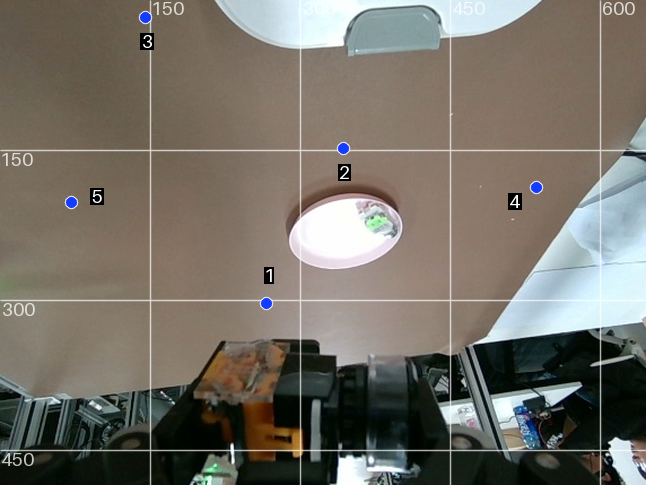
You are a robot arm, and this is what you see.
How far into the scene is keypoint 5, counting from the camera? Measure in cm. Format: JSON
{"answer_cm": 59.2}
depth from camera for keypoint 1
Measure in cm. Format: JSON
{"answer_cm": 88.0}
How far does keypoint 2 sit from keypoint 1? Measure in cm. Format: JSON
{"answer_cm": 41.6}
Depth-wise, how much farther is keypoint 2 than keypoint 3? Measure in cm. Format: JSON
{"answer_cm": 16.0}
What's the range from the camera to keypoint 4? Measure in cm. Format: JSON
{"answer_cm": 68.6}
